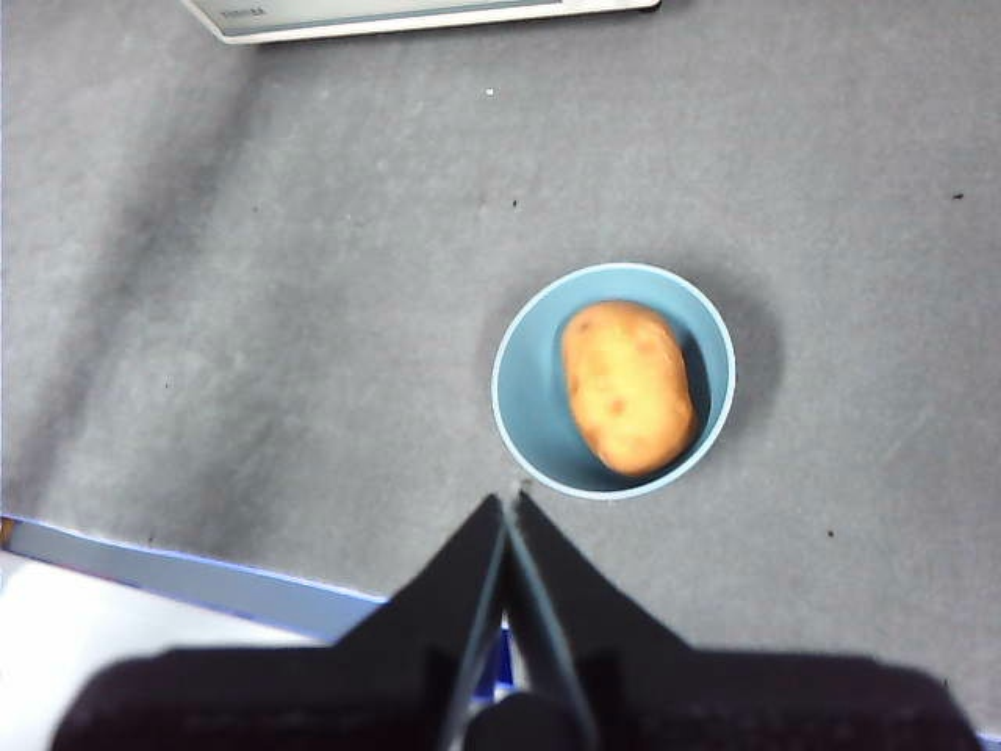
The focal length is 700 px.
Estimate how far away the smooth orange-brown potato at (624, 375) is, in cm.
35.0
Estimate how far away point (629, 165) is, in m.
0.442
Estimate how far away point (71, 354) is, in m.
0.567
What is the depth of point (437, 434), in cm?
43.1
